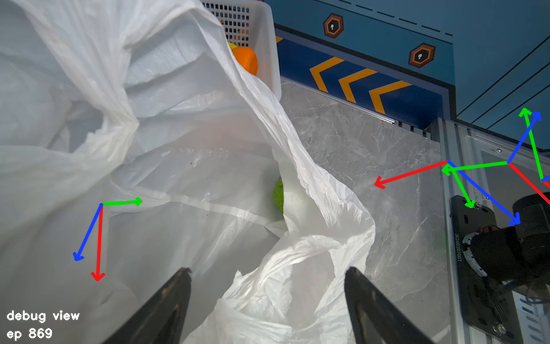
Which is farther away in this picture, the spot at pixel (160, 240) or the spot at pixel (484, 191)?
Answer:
spot at pixel (484, 191)
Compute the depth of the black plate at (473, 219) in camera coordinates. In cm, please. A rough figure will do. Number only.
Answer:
34
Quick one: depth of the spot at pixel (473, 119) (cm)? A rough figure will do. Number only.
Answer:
45
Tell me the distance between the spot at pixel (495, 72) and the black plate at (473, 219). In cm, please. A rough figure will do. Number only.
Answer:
28
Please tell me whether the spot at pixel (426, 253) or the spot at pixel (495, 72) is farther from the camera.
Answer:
spot at pixel (495, 72)
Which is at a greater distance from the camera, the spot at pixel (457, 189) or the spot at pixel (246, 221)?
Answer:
spot at pixel (457, 189)
